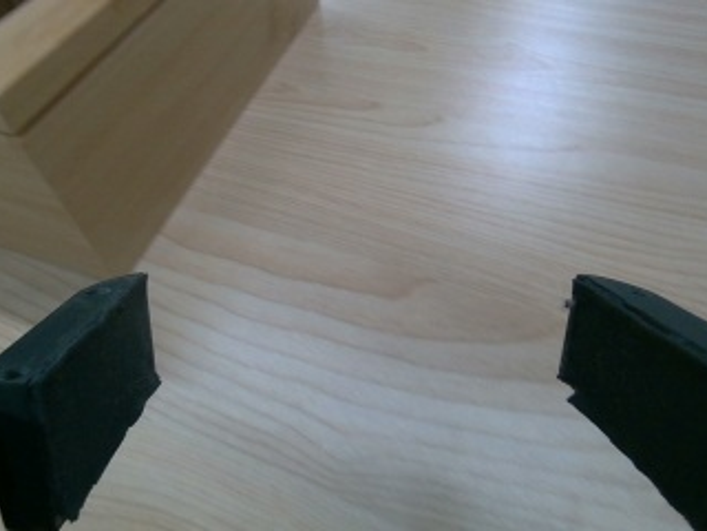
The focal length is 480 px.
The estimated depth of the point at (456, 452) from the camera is 0.15 m.
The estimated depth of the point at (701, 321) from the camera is 0.08 m.
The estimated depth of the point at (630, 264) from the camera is 0.20 m.
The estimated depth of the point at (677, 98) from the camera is 0.25 m.
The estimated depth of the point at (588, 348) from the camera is 0.09 m.
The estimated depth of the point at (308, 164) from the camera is 0.22 m.
